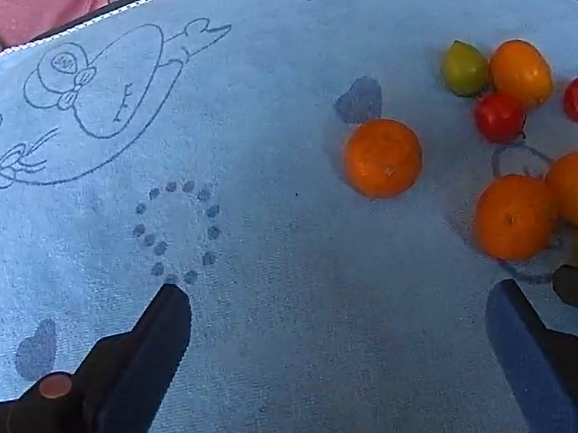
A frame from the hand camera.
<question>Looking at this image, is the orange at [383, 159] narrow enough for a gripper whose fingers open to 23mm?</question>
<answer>No</answer>
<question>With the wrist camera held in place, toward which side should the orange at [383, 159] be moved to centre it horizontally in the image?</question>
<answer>Left</answer>
